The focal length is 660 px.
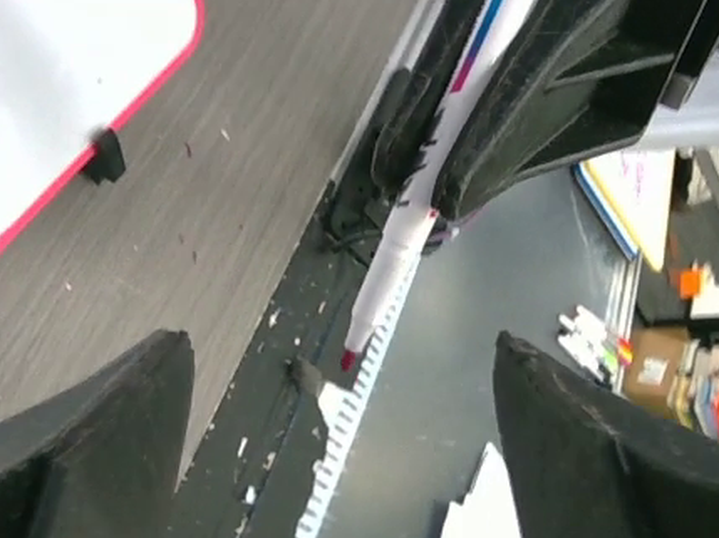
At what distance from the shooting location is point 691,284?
3.670m

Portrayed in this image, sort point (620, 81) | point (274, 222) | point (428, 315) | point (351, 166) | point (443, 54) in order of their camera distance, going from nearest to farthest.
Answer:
point (443, 54) < point (620, 81) < point (274, 222) < point (351, 166) < point (428, 315)

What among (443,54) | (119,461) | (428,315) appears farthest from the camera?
(428,315)

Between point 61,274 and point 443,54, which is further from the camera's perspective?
point 61,274

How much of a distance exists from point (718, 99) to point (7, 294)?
0.451 metres

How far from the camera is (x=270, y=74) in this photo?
20.05 inches

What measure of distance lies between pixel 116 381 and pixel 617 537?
0.077 metres

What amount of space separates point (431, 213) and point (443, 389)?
50.3 cm

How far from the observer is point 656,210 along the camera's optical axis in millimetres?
1036

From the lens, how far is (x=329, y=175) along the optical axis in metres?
0.546

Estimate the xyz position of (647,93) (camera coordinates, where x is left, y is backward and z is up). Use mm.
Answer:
(-77, -175, 47)

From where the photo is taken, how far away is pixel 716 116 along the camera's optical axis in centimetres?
43.3

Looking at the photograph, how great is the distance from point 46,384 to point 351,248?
26.2 centimetres

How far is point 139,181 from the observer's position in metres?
0.416

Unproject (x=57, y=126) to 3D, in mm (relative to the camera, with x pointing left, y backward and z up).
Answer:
(155, -335, 73)

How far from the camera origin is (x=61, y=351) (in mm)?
369

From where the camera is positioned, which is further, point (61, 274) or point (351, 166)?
point (351, 166)

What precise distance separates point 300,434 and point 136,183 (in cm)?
21.7

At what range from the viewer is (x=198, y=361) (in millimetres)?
436

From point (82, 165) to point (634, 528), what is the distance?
0.348m

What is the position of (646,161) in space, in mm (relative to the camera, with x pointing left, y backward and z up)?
(-451, -1031, 169)

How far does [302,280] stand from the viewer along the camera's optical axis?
1.676 feet

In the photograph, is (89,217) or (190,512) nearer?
(89,217)
